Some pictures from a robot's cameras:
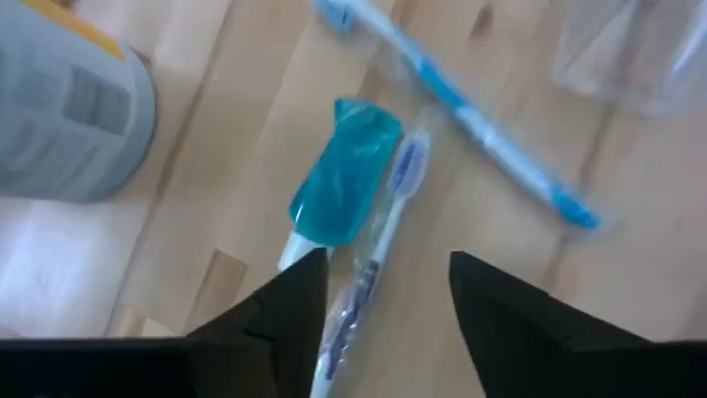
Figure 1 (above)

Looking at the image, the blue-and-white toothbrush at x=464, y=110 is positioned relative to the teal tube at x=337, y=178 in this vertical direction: up.
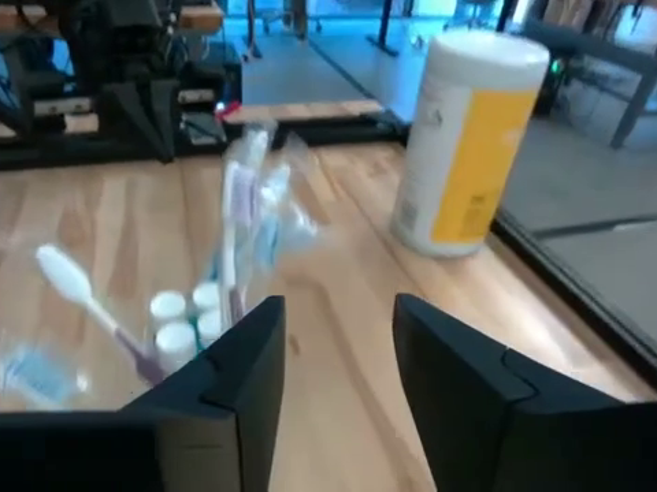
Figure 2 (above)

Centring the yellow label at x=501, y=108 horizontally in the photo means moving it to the left.
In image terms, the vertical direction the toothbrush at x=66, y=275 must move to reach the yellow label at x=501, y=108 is up.
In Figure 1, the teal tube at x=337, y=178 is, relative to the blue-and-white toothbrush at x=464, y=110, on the left.
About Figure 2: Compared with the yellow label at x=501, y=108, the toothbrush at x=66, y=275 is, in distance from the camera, closer.
